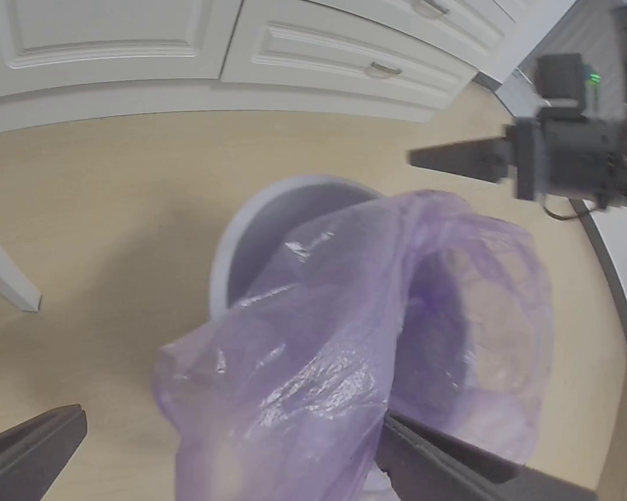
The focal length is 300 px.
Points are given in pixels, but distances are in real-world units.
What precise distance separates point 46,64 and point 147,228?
0.302 m

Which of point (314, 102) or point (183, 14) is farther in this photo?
point (314, 102)

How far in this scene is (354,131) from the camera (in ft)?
2.581

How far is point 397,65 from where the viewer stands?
0.696 meters

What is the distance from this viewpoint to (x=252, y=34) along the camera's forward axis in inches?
17.86

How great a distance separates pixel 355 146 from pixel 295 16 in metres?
0.351

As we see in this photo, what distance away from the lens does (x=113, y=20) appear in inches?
12.01

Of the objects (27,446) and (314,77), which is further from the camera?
(314,77)

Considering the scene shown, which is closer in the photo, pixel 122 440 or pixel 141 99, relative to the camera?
pixel 122 440

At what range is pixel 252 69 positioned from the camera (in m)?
0.523

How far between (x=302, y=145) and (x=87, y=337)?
553 millimetres

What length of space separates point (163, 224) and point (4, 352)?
28.3cm

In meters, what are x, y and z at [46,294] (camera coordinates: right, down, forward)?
(-0.328, 0.054, 0.281)

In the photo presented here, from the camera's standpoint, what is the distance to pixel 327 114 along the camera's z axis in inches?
30.13

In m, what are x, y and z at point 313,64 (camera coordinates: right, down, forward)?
(0.018, -0.382, 0.586)

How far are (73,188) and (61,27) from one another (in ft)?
0.793

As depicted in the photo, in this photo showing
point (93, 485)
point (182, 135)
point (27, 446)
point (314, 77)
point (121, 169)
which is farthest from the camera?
point (314, 77)

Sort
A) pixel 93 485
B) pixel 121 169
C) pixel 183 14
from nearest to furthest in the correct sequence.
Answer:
pixel 93 485 → pixel 183 14 → pixel 121 169

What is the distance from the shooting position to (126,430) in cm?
26.8

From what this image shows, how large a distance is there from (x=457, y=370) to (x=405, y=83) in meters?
0.767

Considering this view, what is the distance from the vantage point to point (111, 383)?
11.08 inches

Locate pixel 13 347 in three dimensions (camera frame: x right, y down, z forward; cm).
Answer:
(-34.4, 11.7, 23.2)

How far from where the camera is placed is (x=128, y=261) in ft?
1.181
